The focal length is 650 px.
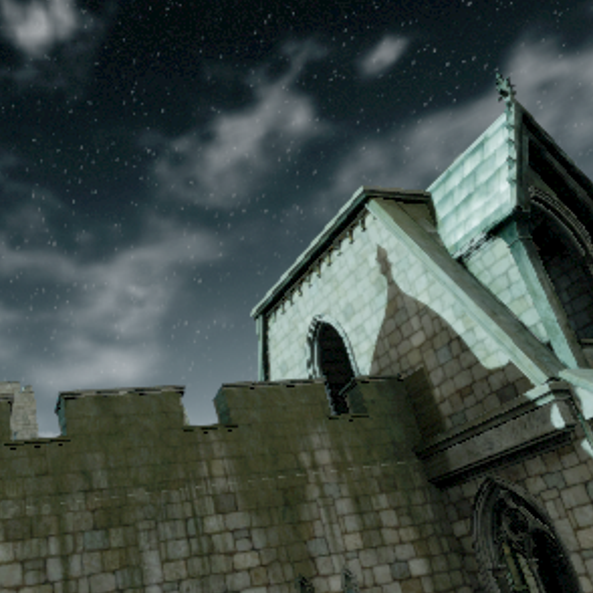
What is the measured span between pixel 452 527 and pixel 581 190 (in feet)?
24.8

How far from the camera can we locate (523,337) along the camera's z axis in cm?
1258

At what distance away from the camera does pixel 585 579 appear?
11.1 metres

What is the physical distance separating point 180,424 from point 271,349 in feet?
27.7

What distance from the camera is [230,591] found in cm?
1075

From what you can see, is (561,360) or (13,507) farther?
(561,360)

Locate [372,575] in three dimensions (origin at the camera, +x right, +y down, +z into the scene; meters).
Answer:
(1.36, 5.29, 12.18)

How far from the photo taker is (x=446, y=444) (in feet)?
43.8

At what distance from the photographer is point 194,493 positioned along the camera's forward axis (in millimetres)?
11289

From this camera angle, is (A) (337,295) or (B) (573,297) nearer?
(B) (573,297)

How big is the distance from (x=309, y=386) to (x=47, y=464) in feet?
18.5

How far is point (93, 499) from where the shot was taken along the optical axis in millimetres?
10377

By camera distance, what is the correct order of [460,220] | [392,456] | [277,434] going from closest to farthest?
[277,434] → [392,456] → [460,220]

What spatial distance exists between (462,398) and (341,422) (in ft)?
8.03

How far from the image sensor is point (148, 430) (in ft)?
37.6

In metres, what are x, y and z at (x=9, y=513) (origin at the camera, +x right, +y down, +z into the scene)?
(-4.60, 3.48, 9.62)

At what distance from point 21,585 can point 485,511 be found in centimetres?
879

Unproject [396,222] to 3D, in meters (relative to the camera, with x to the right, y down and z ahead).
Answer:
(2.15, -1.61, 15.12)

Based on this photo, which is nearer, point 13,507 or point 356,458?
point 13,507

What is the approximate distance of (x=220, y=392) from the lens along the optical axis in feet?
41.9

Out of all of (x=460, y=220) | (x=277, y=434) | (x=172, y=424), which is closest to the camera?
(x=172, y=424)

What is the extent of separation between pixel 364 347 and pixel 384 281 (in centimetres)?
176

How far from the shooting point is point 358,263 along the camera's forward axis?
16455mm
